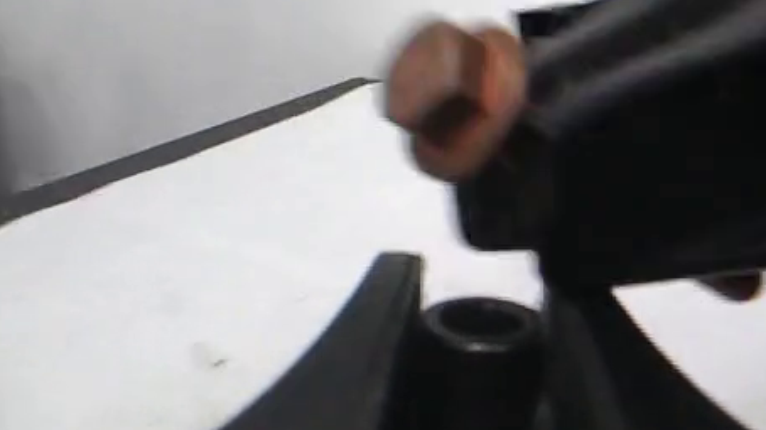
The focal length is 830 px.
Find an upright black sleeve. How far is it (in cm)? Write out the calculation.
Location: (476, 390)
Endpoints: (415, 415), (542, 415)
Apparent size = 542 - 415 = 127 px
True size ~ 1.6 cm
Depth = focal length * true size / apparent size = 830 * 1.6 / 127 = 10.5 cm
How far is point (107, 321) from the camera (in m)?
0.430
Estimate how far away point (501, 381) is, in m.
0.100
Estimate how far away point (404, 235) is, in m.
0.515
